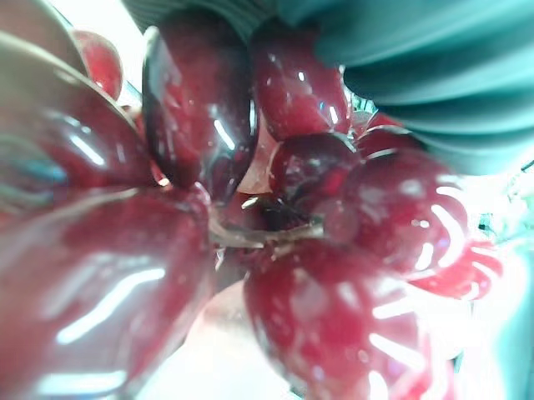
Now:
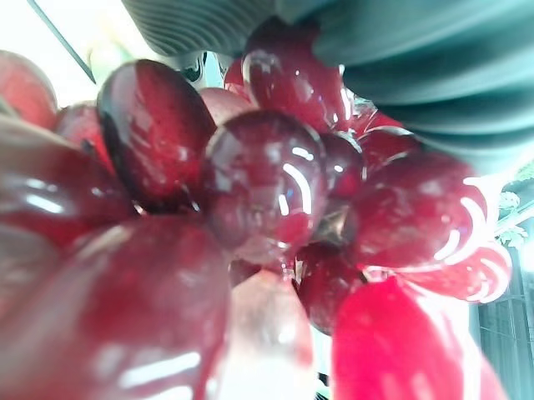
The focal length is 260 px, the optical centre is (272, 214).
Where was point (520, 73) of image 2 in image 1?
on the gripper
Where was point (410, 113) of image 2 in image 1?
on the gripper
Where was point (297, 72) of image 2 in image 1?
moved
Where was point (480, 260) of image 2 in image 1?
on the gripper
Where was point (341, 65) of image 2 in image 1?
on the gripper
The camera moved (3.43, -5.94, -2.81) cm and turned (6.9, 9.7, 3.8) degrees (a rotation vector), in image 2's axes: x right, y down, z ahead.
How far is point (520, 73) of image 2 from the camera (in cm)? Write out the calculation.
Match in image 1: it moves with the camera, so can't triangulate
Depth by eye ~ 4.1 cm
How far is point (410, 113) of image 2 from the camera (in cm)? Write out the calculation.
Match in image 1: it moves with the camera, so can't triangulate
Depth by eye ~ 5.3 cm
